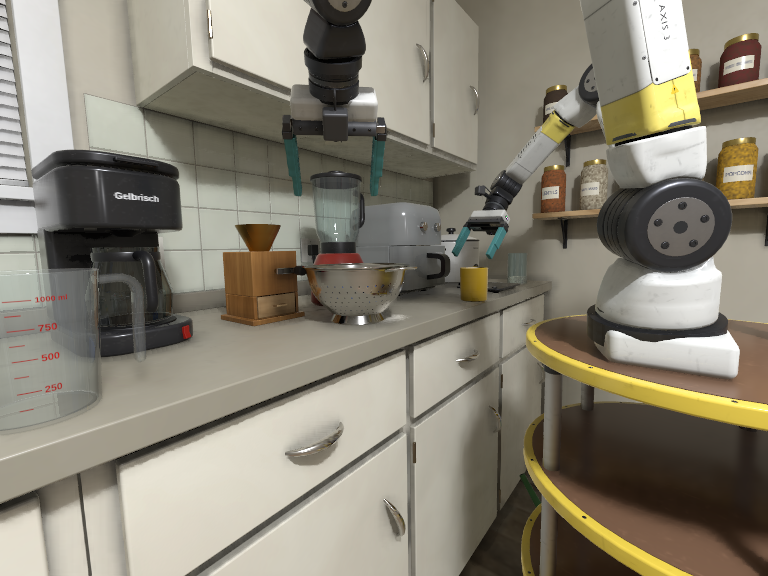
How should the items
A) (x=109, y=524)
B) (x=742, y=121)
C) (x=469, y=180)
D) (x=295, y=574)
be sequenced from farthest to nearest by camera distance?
1. (x=469, y=180)
2. (x=742, y=121)
3. (x=295, y=574)
4. (x=109, y=524)

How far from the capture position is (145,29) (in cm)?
80.2

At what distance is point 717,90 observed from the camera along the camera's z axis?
1.144 meters

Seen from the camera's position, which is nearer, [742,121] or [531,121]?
[742,121]

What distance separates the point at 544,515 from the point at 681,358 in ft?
1.253

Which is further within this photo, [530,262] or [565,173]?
[530,262]

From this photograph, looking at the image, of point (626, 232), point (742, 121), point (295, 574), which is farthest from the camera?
point (742, 121)

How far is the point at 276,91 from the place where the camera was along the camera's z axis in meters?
0.835

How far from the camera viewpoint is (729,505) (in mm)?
544

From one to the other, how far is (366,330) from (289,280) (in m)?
0.253

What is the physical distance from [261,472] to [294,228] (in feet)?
2.937

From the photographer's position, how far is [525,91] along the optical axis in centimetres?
163.3

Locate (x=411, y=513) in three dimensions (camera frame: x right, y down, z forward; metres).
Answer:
(0.065, 0.532, 0.854)

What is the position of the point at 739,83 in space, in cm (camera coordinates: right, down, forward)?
(110.4, -63.5, 112.4)

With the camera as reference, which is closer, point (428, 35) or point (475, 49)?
point (428, 35)

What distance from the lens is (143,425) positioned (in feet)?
1.213

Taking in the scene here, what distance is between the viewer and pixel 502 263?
1774 millimetres

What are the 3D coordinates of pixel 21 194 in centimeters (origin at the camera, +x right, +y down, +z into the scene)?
(-70.7, -18.2, 70.6)

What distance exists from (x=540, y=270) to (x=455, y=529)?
3.694 feet

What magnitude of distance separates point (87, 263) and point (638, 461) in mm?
1074

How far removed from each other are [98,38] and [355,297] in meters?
0.828

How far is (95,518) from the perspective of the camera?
375mm

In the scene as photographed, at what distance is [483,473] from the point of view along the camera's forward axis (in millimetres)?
1166
